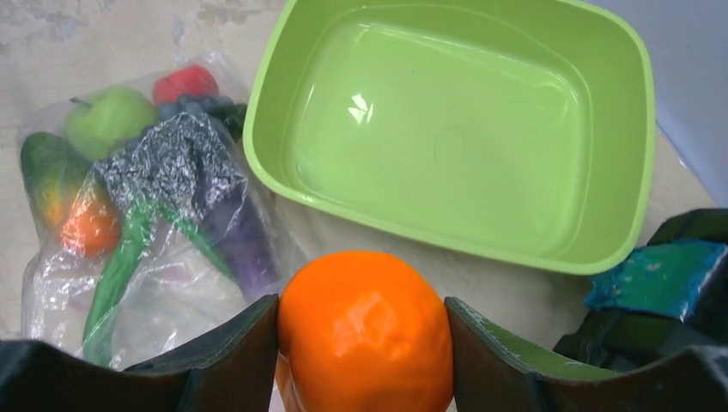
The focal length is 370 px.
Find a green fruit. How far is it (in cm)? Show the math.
Location: (107, 119)
Edge pixels: (68, 140), (141, 94)
Size in the image = sqrt((141 - 68)**2 + (140 - 94)**2) = 86 px
True size ~ 7.1 cm
Distance = focal length * true size / size in the image = 370 * 7.1 / 86 = 30.5 cm
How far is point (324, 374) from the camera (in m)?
0.109
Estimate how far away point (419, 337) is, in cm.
11.4
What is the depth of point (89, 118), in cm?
31.5
